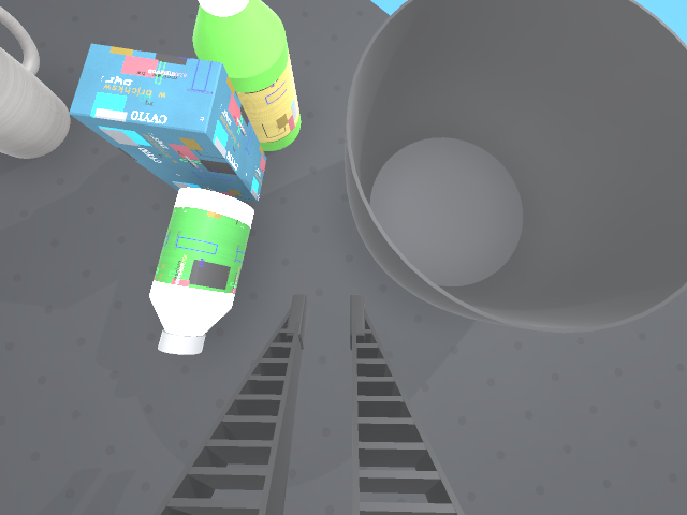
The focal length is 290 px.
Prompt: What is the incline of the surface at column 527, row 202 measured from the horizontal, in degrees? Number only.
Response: 61

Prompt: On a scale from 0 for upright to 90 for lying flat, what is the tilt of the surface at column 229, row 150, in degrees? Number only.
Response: 0

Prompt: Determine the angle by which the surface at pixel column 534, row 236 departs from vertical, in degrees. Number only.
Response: 28

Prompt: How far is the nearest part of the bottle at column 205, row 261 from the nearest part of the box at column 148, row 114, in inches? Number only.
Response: 0.5

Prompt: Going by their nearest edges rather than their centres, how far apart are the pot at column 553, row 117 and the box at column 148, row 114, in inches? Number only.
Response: 3.0

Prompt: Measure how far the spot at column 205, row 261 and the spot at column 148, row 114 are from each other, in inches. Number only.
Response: 3.7

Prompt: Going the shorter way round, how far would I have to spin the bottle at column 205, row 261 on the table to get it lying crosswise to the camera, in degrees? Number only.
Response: 80

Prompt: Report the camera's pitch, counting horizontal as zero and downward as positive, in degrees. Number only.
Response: 81

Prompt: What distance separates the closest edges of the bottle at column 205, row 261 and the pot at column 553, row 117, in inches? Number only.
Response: 3.2

